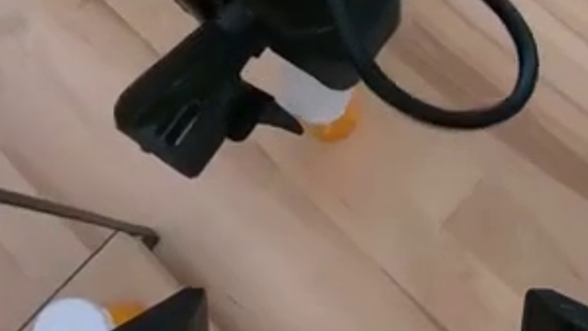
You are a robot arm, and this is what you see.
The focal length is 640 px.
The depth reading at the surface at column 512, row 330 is 15.3 inches.
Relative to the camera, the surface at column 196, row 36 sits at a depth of 11.5 inches.
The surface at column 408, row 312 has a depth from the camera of 15.9 inches.
